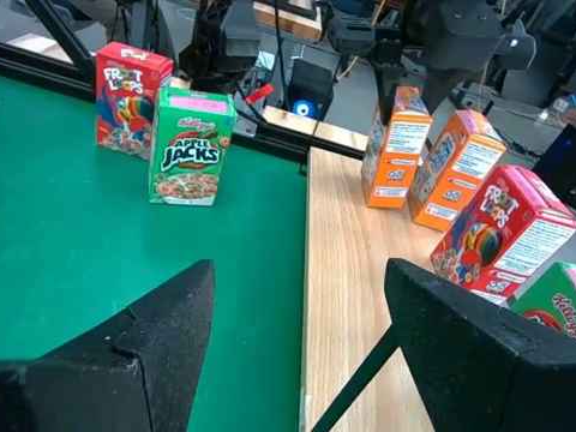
If this photo were rotated a quarter turn clockwise, which part would the green cereal box seen at [196, 114] end up in, top or bottom?

top

For someone standing behind the camera and looking the same way, is the orange box seen at [468, 149] to their right or left?

right

